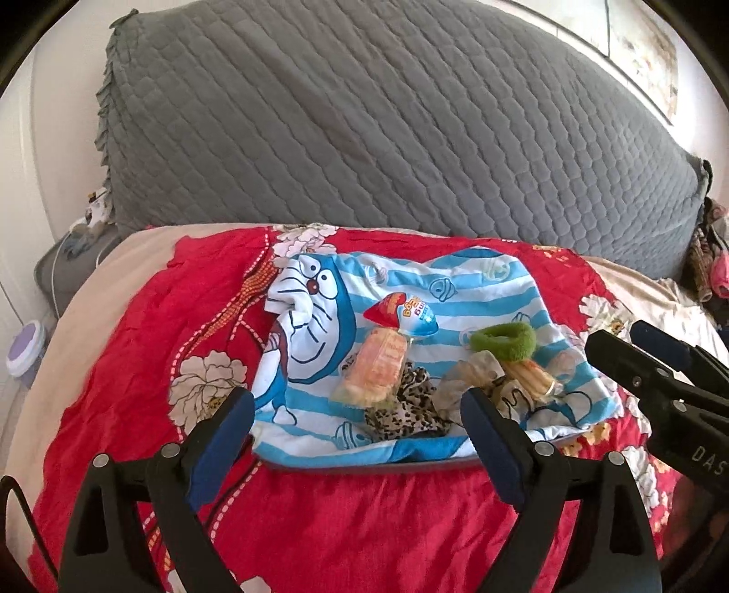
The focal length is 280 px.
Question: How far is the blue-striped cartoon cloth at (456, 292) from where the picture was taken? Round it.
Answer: 13 inches

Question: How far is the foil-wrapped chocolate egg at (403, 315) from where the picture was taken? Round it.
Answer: 11 inches

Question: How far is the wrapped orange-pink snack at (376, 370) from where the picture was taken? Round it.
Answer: 9 inches

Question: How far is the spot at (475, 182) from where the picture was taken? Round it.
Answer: 19 inches

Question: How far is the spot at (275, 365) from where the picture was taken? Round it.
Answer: 9 inches

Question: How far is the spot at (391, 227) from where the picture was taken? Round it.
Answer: 21 inches

